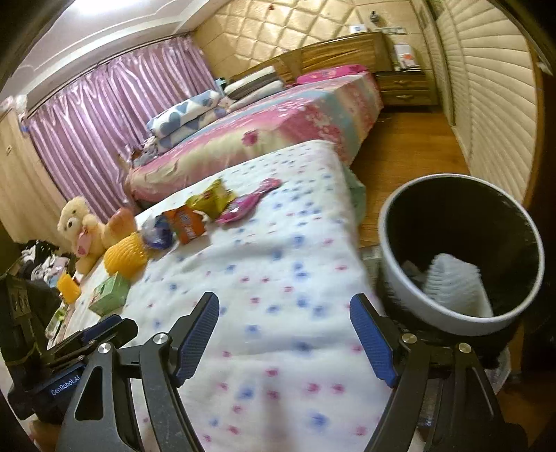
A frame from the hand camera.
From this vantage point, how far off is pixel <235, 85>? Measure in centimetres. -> About 147.3 cm
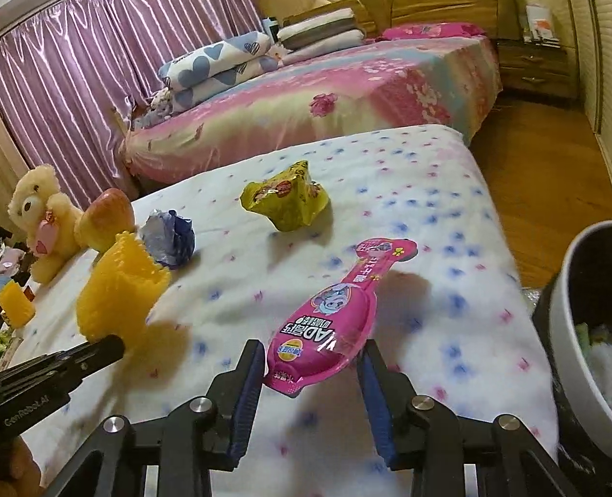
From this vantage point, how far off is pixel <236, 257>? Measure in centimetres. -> About 22.6 cm
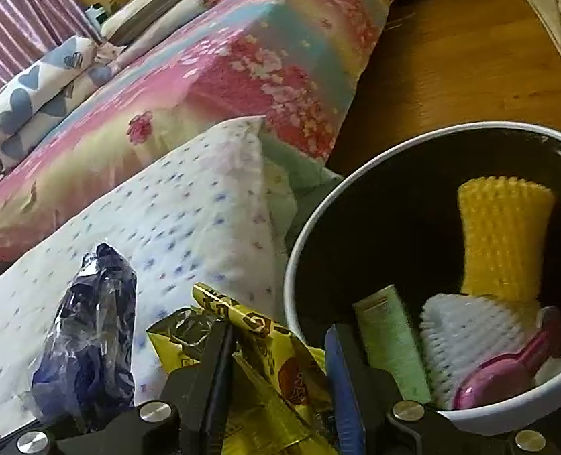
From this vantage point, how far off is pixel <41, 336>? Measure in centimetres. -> About 30.1 cm
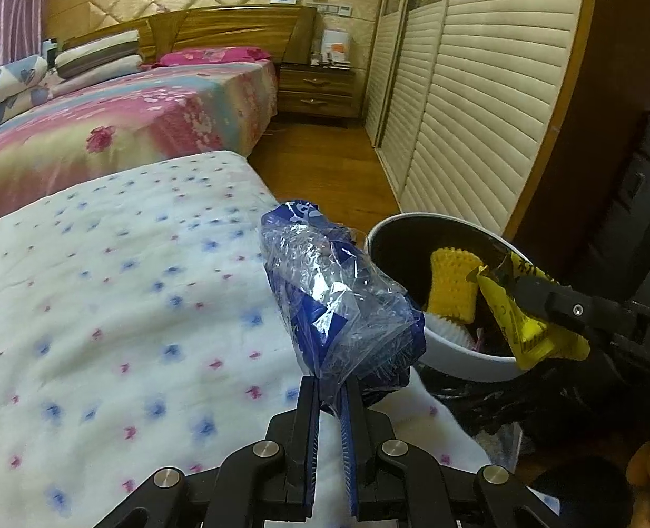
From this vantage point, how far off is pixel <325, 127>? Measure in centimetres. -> About 236.7 cm
